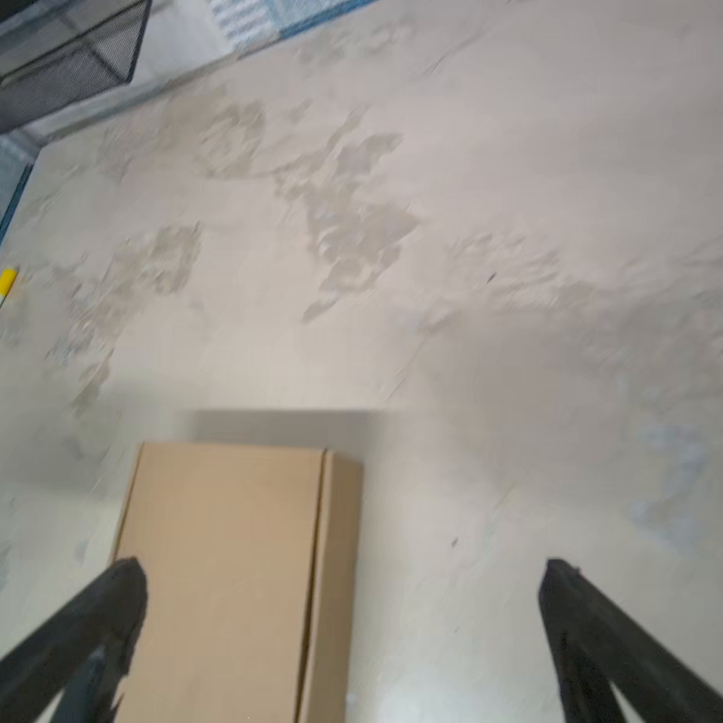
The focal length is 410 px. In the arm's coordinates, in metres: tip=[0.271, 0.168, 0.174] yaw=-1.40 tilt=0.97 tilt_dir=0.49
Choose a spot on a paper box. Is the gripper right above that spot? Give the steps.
Paper box: pixel (225, 564)
Where the gripper would land: (457, 570)
Gap right in the picture ~ -0.119 m
Gap up in the picture ~ 0.004 m
Picture right, in the arm's axes = (cos(yaw), sin(yaw)) = (cos(-1.40), sin(-1.40)) = (0.170, -0.985)
Picture up, in the arm's axes = (-sin(yaw), cos(yaw)) = (0.985, 0.170)
Move = gap right * picture right + gap up * picture up = -0.119 * (0.170, -0.985) + 0.004 * (0.985, 0.170) = (-0.016, 0.118) m
Goal = tip + move = (0.271, 0.168) + (-0.016, 0.118) = (0.255, 0.286) m
Distance to move = sqrt((-0.016)**2 + 0.118**2) = 0.119 m
Lined up (within 0.02 m)? 0.119 >= 0.02, so no
